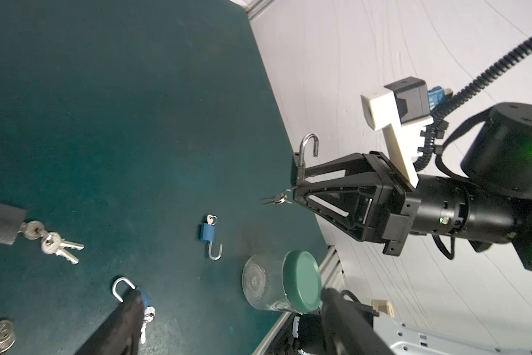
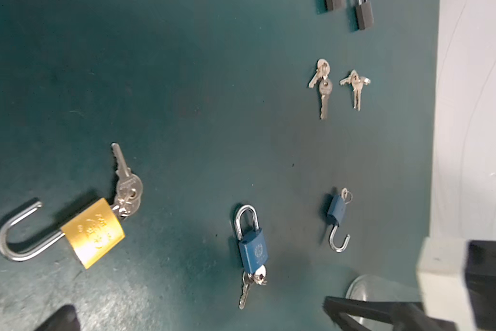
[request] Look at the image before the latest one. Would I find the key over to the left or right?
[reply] Left.
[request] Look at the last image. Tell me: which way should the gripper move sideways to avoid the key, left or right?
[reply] Left.
